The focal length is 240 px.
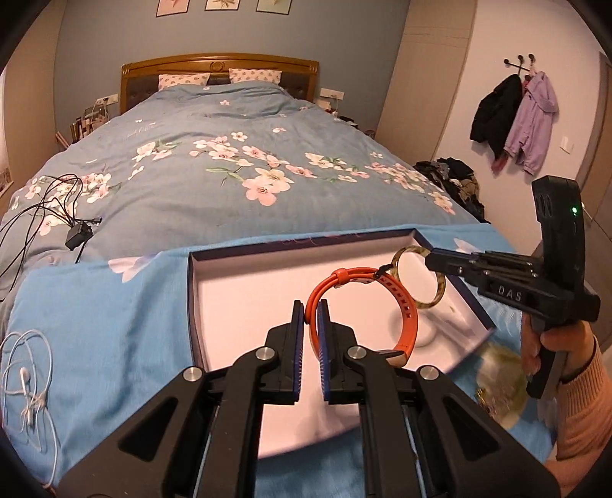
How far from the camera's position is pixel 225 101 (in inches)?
51.27

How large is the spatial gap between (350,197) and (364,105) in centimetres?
219.4

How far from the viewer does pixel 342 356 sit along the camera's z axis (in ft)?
0.259

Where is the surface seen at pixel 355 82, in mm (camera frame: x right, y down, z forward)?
(481, -1682, 1945)

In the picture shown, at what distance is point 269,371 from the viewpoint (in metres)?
0.071

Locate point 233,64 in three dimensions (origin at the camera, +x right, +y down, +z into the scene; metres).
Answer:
(-0.625, -1.513, 1.447)

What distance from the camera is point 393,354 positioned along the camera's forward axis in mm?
114

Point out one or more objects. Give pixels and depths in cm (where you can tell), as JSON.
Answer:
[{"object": "orange watch band", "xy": [410, 323]}, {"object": "made bed", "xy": [214, 180], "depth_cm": 44.2}, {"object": "open box", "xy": [230, 284], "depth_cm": 22.5}]

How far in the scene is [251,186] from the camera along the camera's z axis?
0.467 meters

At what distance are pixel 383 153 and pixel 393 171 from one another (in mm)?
232

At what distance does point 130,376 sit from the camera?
0.127 meters

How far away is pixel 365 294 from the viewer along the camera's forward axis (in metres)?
0.249

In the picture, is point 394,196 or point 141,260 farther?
point 394,196

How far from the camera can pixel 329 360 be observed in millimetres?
76

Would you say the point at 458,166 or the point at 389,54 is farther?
the point at 389,54

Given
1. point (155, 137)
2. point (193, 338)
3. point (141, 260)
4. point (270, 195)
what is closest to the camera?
point (193, 338)

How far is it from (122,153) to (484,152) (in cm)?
209.9

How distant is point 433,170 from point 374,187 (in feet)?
3.866
